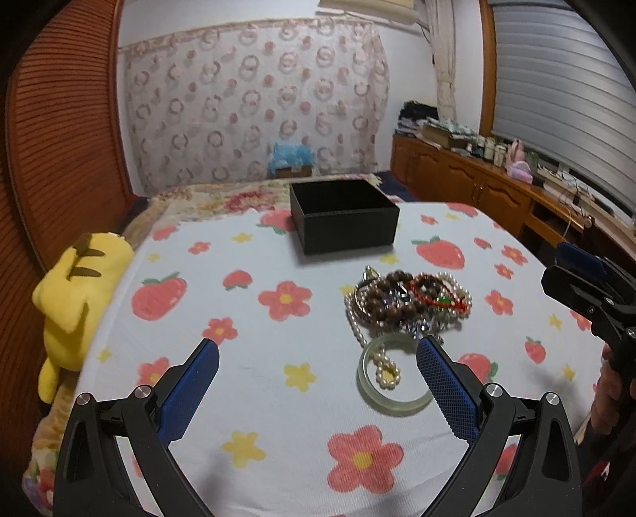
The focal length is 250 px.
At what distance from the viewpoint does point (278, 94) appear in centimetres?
162.7

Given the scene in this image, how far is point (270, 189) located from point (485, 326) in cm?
125.1

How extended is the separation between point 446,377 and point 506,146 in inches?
78.92

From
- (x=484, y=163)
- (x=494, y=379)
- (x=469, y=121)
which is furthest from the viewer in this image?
(x=469, y=121)

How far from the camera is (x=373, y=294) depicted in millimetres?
232

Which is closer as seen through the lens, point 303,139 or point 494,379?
point 494,379

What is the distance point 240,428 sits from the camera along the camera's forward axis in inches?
5.73

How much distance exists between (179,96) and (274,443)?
2268 mm

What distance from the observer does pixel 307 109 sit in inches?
69.72

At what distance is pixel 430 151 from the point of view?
1.619m

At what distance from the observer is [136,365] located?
175 mm

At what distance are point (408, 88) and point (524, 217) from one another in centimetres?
167.4

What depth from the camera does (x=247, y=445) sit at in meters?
0.136

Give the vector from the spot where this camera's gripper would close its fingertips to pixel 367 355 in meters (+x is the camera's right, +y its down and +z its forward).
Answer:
(0.041, 0.036, 0.061)

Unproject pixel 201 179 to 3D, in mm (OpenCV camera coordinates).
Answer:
(-1032, -806, 1896)

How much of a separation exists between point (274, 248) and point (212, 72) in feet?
6.655

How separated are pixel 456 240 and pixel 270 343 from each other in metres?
0.324

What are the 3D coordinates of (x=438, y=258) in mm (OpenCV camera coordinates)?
(169, -17, 312)

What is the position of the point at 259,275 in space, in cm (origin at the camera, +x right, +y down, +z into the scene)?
(-6.9, 0.6, 28.3)

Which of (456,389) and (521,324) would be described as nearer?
(456,389)

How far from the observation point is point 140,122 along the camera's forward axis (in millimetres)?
1381

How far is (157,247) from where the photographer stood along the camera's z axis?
1.100 feet

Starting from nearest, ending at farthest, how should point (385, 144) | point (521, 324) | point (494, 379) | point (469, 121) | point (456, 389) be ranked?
1. point (456, 389)
2. point (494, 379)
3. point (521, 324)
4. point (469, 121)
5. point (385, 144)

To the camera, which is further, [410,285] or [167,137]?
[167,137]

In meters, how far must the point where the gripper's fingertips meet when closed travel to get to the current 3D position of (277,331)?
0.100

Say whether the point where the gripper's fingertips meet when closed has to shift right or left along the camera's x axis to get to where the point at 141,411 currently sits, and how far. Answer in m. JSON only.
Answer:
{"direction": "left", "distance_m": 0.053}

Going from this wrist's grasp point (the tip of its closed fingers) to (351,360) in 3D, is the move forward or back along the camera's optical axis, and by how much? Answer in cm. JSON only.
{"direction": "forward", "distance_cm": 6.5}
